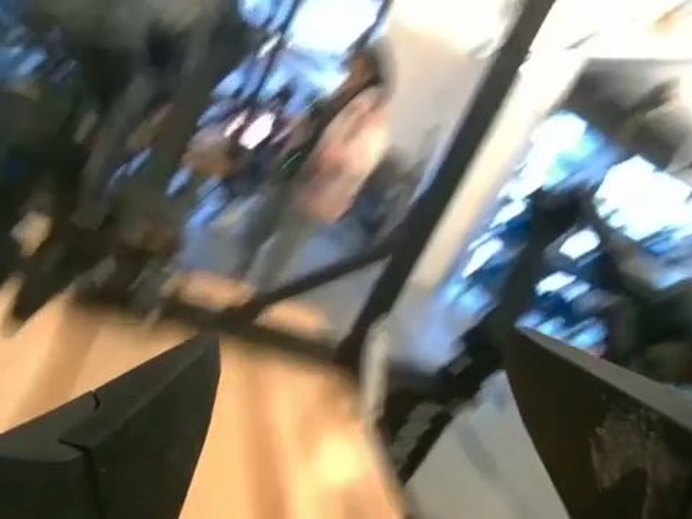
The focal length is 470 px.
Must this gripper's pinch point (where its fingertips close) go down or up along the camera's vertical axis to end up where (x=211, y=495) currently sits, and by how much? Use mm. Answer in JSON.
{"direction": "down", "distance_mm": 195}

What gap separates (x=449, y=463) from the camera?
2256 mm

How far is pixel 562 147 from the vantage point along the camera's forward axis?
4396 millimetres

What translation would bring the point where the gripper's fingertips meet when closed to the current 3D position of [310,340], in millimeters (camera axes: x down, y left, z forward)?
(109, 62, 631)

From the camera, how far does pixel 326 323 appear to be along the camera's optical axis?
0.82 metres

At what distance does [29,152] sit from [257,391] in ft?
1.32

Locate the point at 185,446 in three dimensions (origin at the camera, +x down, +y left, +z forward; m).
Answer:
(0.034, 0.030, 0.084)

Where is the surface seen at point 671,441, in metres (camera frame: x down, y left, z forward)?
(0.025, -0.044, 0.064)

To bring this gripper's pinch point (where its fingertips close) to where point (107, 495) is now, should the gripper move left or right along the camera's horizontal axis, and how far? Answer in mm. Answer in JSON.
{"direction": "left", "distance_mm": 37}

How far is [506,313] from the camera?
797mm

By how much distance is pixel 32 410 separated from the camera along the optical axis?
404 millimetres

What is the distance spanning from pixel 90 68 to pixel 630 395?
12.98 inches

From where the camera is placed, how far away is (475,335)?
84.5 centimetres

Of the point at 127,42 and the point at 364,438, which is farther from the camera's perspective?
the point at 364,438

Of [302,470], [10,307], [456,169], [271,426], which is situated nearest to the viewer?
[10,307]

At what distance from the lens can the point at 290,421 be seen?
56.4 centimetres

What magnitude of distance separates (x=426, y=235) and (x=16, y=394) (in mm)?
527

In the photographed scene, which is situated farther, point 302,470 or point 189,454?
point 302,470

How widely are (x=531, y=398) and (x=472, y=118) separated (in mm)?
600

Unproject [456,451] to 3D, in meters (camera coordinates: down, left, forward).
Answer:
(0.982, -0.560, 2.388)

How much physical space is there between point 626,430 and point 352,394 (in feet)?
2.12

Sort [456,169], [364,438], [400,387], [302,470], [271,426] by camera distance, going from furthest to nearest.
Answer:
[400,387]
[456,169]
[364,438]
[271,426]
[302,470]

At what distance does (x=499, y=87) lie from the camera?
626 millimetres

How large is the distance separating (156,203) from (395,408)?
0.61 m

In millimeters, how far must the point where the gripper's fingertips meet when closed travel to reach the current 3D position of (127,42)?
276

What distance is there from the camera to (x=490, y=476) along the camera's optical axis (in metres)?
2.33

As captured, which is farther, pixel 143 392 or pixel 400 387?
pixel 400 387
